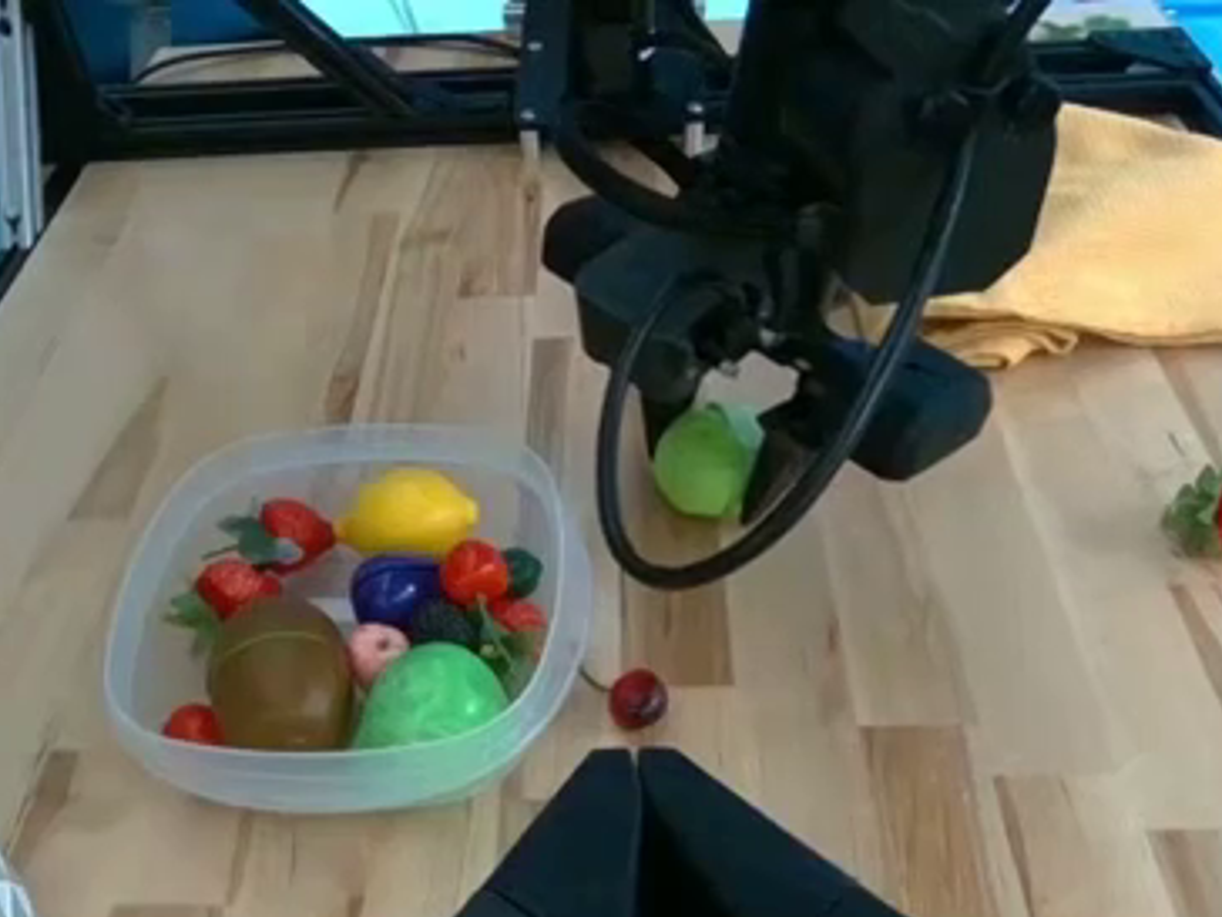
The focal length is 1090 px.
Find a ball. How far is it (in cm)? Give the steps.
Position in the image: (706, 461)
Opposite edges: (687, 516), (719, 403)
Apparent span = √((719 - 687)² + (516 - 403)²) = 117 px
Real span ≈ 4.9 cm
Distance = focal length · real span / apparent span = 1090 · 4.9 / 117 = 45.6 cm
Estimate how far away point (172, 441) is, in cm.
52.9
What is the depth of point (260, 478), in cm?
47.5
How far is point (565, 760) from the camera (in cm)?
39.7
